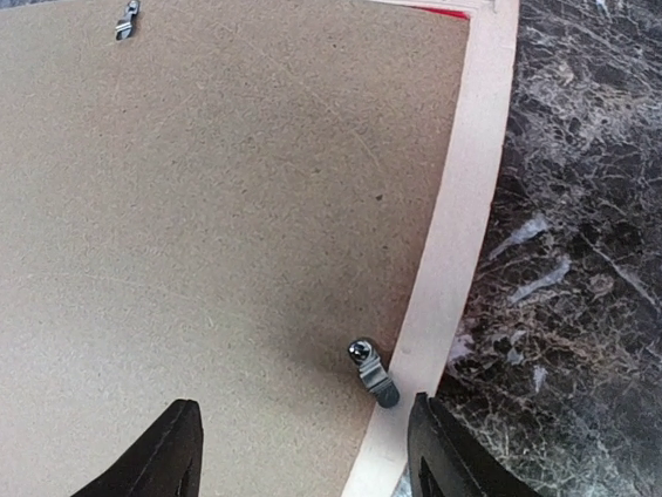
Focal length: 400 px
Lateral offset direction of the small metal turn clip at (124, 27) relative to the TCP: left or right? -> left
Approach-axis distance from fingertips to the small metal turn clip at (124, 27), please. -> 15.8 centimetres
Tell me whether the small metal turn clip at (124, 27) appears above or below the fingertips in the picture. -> above
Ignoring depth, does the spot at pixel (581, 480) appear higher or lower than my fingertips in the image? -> lower
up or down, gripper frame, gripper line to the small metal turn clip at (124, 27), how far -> 10.0 centimetres up
